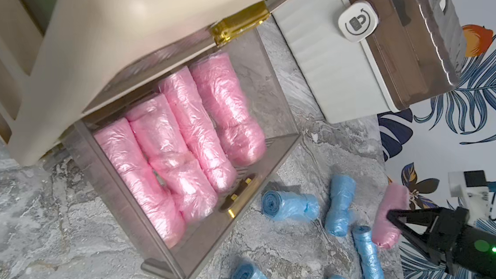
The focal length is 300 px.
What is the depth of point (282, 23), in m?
0.53
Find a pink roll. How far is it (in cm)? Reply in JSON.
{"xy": [115, 138], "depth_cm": 21.9}
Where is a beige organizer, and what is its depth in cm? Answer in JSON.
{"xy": [59, 4], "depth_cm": 8.6}
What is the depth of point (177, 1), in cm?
8.5
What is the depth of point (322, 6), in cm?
47.4
